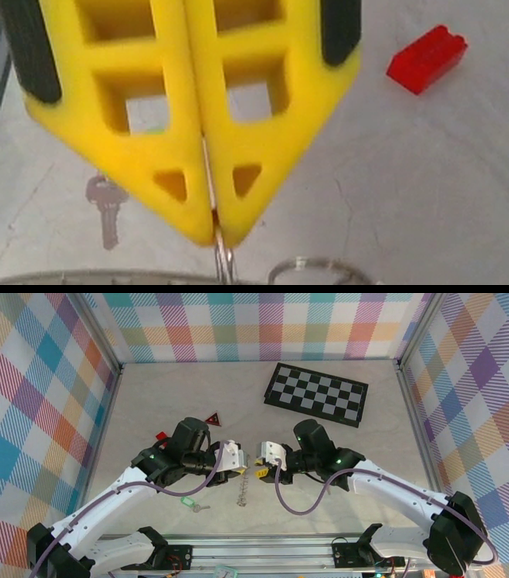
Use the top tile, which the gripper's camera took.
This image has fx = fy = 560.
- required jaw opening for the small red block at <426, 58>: 0.036 m.
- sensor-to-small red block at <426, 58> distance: 0.428 m.
